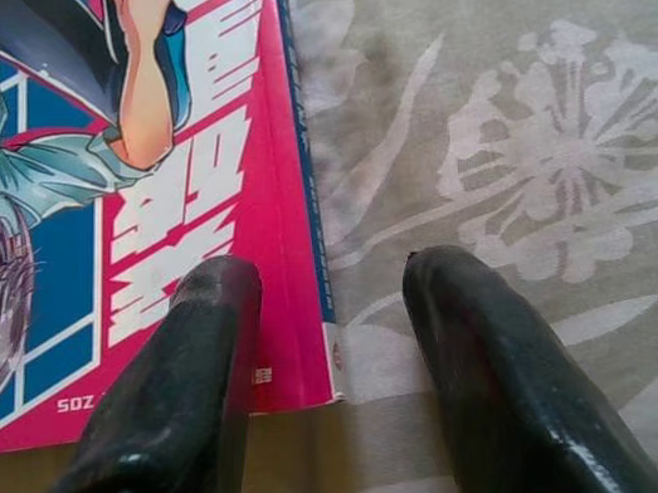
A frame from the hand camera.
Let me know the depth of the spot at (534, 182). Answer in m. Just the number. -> 0.114
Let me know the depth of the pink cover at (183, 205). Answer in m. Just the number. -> 0.117
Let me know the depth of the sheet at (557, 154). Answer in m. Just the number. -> 0.115
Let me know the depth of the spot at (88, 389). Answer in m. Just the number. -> 0.109
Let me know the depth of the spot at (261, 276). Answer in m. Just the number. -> 0.109
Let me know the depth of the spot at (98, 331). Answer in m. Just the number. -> 0.112
